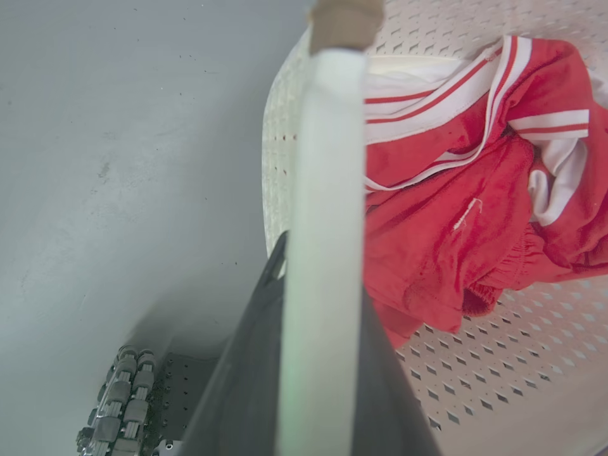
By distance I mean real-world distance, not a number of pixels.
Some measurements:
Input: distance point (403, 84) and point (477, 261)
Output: About 13.4 cm
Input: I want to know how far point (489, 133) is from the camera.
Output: About 21.1 cm
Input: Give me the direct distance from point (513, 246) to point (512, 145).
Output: About 7.3 cm
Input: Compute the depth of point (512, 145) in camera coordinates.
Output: About 21.2 cm
